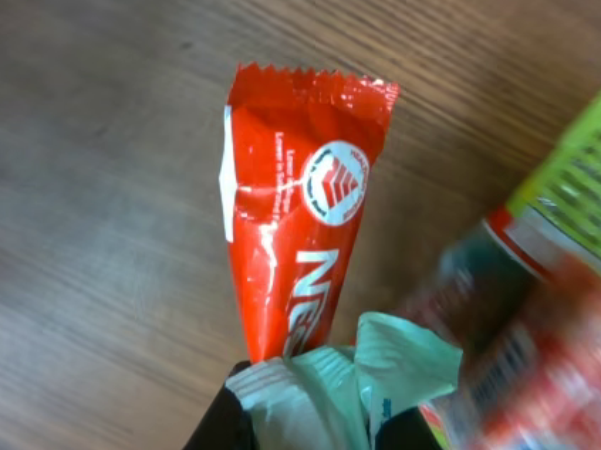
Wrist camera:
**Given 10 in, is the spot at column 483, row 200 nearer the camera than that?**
Yes.

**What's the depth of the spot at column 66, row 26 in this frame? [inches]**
6.4 in.

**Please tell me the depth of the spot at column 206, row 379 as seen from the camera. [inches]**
8.2 in.

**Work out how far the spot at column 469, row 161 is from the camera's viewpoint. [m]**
0.165 m.

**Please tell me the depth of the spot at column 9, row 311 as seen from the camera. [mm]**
204 mm.

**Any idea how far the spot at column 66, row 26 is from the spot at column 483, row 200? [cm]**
16.2 cm.

